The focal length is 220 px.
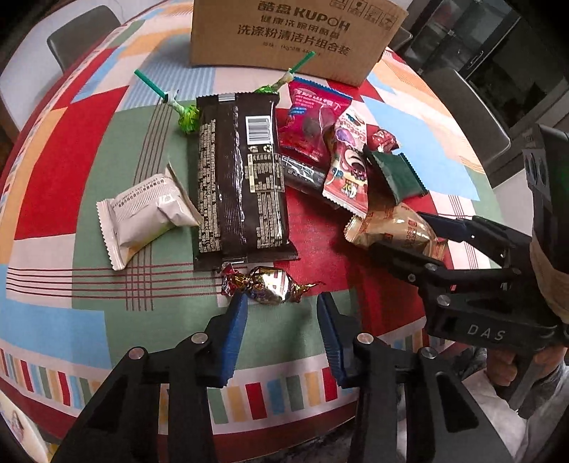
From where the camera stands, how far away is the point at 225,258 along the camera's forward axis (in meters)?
0.123

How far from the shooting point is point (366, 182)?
5.93 inches

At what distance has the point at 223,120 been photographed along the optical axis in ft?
0.414

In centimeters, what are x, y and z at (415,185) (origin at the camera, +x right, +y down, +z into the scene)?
(13.0, -5.6, 18.0)

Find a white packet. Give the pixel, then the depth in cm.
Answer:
(142, 213), 10.1 cm

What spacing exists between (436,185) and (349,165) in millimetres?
163

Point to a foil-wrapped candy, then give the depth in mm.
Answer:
(267, 282), 119 mm

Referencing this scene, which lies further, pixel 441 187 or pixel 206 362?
pixel 441 187

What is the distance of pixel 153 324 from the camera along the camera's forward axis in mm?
107

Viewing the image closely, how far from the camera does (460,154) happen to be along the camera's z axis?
289 mm

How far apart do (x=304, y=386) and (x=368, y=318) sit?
6.4 centimetres

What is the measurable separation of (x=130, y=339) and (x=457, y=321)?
17.4 cm

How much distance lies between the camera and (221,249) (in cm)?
11.9

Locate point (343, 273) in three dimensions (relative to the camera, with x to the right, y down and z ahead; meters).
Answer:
(0.042, 0.022, 0.146)

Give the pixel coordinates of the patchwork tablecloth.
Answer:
[89,221]

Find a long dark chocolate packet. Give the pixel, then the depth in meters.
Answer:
(242, 175), 0.125 meters

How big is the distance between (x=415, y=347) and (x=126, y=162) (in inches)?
10.95

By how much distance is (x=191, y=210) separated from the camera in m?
0.116

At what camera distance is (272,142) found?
13.0 cm

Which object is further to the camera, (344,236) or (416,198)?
(416,198)

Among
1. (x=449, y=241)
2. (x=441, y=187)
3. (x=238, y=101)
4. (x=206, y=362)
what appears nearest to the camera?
(x=206, y=362)
